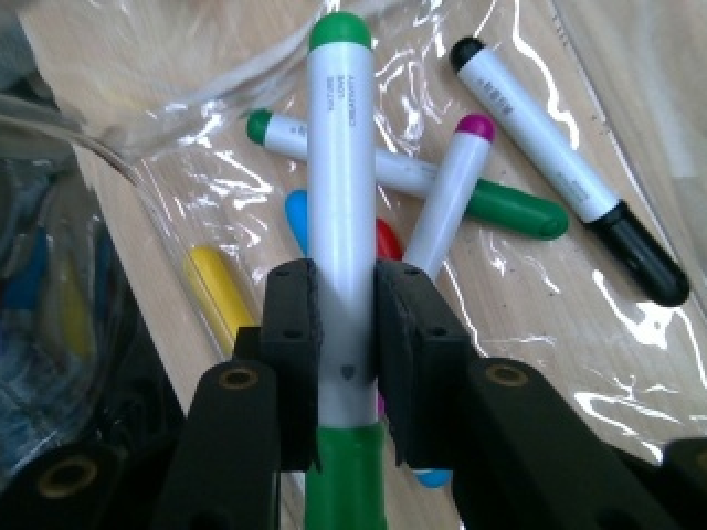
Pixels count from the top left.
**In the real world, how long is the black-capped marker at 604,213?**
13.5 centimetres.

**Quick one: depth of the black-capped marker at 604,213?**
18.7 centimetres.

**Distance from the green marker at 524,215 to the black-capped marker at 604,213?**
3.0 centimetres.

